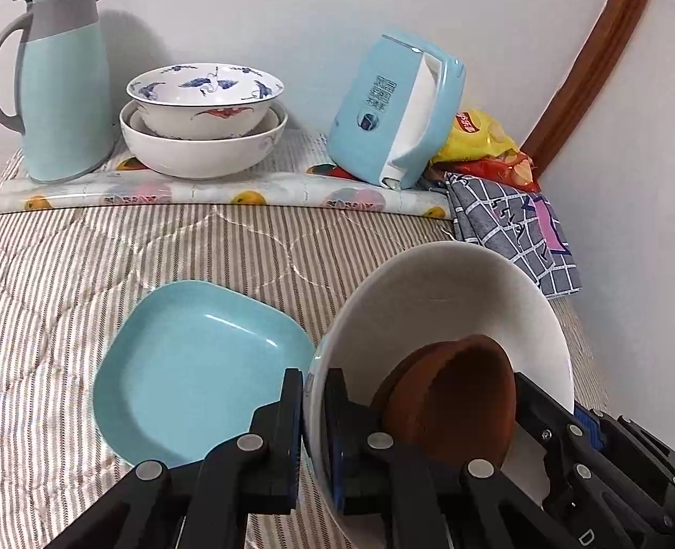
does the spot at (254,157) exceed 13 centimeters in distance from the camera
yes
So how much further back is the spot at (109,224) than the spot at (419,380), then? Roughly is fine.
Just about 18 centimeters.
The spot at (122,94) vs the spot at (293,296), which is nearer the lens?
Closer: the spot at (293,296)
Quick one: depth of the spot at (486,431)? Roughly is fine.
Depth: 12 centimeters.
What is the depth value of the spot at (339,60)? Roughly is fine.
41 centimeters from the camera.
Report the point-to-point distance between the spot at (486,431) and the spot at (122,94). Roughly is fine.
They're about 54 centimeters apart.
